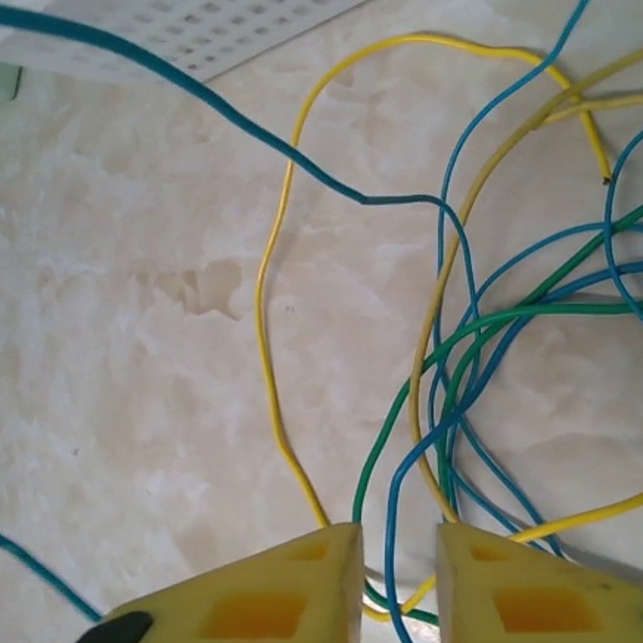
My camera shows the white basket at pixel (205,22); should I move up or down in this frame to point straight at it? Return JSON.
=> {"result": "up"}
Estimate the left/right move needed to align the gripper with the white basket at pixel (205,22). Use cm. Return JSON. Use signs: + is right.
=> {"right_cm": -7.2}
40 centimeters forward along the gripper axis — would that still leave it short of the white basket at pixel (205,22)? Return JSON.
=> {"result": false}
